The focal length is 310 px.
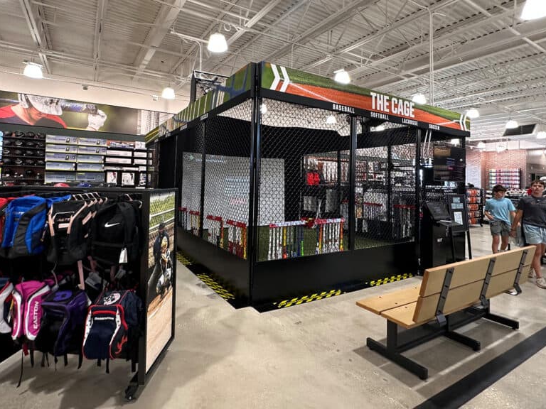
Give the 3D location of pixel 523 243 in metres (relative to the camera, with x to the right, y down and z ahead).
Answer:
(3.86, 0.60, 5.14)

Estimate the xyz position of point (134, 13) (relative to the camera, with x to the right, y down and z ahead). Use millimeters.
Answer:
(-3270, -4468, 6922)

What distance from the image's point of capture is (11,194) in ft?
7.87

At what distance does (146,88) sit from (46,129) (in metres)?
3.60

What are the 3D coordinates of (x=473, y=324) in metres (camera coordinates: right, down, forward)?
(2.02, 1.23, 3.33)

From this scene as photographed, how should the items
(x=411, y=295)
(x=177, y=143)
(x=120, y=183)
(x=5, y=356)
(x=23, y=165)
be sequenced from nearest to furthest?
(x=5, y=356), (x=411, y=295), (x=177, y=143), (x=120, y=183), (x=23, y=165)

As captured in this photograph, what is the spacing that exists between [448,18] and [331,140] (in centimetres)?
380

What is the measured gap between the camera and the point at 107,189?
2159mm

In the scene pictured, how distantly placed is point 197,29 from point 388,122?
5643 mm

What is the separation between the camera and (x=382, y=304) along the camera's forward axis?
8.72ft

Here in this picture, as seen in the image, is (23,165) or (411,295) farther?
(23,165)

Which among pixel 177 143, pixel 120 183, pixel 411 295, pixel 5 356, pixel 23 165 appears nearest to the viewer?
pixel 5 356

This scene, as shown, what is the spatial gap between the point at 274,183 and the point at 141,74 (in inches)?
274

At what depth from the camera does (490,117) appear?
49.5 feet

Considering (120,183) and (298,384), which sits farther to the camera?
(120,183)

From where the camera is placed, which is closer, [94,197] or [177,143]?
[94,197]

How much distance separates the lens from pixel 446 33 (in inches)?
298

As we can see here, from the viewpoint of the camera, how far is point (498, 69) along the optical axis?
1013 cm

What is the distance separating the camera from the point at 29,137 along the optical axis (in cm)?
866

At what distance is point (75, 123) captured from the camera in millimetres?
9527

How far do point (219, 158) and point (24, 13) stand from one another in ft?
17.7

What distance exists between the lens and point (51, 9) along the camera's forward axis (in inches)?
261

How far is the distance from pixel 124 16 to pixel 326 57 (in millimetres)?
5353
